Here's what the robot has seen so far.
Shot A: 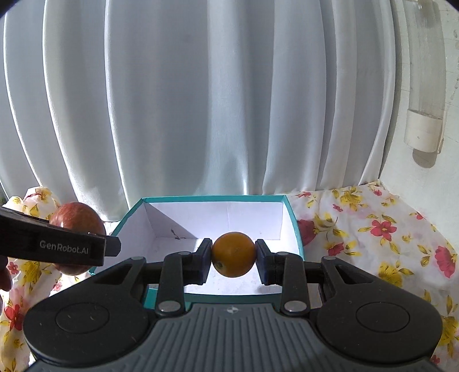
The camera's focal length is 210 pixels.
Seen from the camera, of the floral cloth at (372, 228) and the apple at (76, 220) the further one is the floral cloth.
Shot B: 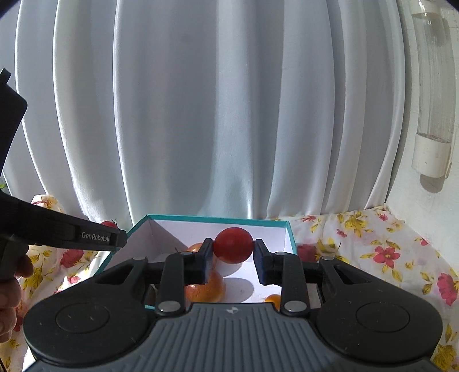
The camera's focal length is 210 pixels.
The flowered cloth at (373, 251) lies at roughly 0.399 metres from the camera.
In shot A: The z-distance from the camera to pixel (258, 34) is 0.344 metres.
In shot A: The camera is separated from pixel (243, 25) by 0.325 metres.
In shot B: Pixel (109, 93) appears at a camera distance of 0.367 metres.
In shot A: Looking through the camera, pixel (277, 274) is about 0.094 metres away.
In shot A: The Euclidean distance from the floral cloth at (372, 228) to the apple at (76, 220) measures 0.529 metres.
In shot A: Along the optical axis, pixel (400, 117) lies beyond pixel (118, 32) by 0.150 metres.
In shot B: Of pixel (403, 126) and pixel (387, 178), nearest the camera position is pixel (403, 126).
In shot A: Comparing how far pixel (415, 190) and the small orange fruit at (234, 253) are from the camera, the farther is pixel (415, 190).
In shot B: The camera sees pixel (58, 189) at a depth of 0.462 metres.
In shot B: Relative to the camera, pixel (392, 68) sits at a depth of 0.359 metres.
